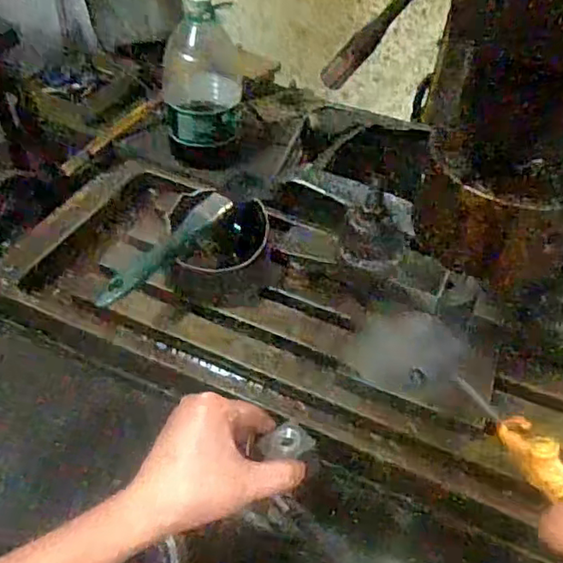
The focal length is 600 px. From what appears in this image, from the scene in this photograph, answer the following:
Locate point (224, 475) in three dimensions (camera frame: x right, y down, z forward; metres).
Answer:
(-0.035, 0.120, 0.372)

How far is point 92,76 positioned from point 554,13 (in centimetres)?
121.2

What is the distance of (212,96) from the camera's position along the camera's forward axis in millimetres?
1356

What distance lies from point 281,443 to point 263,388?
10.8cm

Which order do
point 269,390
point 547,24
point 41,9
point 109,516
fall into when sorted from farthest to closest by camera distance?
point 41,9
point 547,24
point 269,390
point 109,516

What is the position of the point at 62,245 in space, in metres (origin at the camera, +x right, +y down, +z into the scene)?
(-0.227, -0.038, 0.635)

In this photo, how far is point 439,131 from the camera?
684 millimetres

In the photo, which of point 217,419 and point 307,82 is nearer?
point 217,419

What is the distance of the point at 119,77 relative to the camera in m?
1.604

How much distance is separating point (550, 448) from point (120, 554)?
0.928 feet

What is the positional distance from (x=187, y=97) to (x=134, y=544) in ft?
3.693

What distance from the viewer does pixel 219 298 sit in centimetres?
57.6

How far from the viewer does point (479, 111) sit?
68.1cm

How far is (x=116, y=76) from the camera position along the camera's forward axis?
160.2 centimetres

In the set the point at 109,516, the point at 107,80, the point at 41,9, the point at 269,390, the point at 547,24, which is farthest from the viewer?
the point at 41,9

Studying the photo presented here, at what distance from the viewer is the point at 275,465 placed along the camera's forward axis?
387mm

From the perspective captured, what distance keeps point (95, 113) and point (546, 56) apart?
1166 mm

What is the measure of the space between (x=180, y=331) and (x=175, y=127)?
0.897 m

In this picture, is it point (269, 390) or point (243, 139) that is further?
point (243, 139)

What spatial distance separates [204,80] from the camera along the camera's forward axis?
1.333 m

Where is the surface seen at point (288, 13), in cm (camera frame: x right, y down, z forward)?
(2.0, -72.5, 164.0)

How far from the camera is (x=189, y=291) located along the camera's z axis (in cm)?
56.8

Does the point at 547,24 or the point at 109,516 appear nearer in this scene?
the point at 109,516
